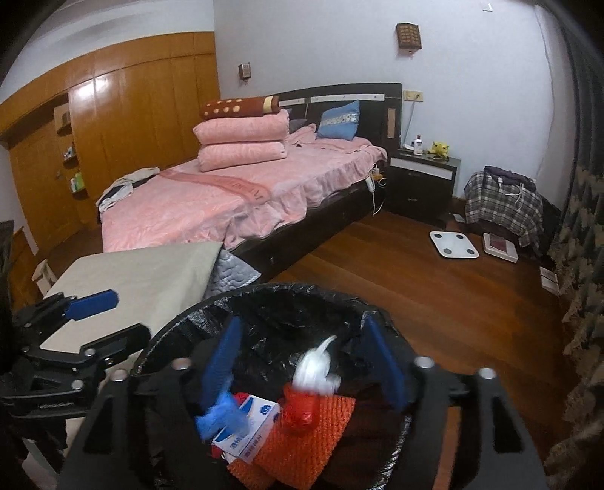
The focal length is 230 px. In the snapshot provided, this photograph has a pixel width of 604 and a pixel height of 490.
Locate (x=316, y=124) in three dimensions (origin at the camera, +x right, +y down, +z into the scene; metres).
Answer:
(0.137, -1.308, 2.005)

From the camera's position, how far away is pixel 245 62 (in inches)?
87.54

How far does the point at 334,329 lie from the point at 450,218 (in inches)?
67.14

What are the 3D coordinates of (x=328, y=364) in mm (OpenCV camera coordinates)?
(33, 130, 259)

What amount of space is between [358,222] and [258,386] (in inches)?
54.85

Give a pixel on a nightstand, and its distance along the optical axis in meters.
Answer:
[423,185], 1.360 meters

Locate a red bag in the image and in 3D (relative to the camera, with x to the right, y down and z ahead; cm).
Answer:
(300, 409), at (-0.2, 18.6, 24.0)

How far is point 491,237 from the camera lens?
119.6 cm

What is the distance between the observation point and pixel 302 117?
6.837ft

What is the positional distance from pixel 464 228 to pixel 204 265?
1.70m

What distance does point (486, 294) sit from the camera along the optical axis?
88.7cm

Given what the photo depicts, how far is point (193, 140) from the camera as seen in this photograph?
2.92 metres

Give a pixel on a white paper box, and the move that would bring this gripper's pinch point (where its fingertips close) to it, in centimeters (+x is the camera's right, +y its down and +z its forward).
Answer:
(254, 426), offset (-6.4, 18.6, 11.3)

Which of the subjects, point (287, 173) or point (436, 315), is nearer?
point (436, 315)

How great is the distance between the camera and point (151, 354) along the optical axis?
9.52 inches

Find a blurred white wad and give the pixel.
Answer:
[315,368]

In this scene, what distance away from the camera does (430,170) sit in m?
1.27

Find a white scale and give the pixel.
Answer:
[453,245]

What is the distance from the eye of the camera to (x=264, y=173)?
1.14 meters

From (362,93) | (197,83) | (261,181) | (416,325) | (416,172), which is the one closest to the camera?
(416,325)

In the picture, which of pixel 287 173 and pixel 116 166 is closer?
pixel 287 173

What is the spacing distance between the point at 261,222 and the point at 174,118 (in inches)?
115.48
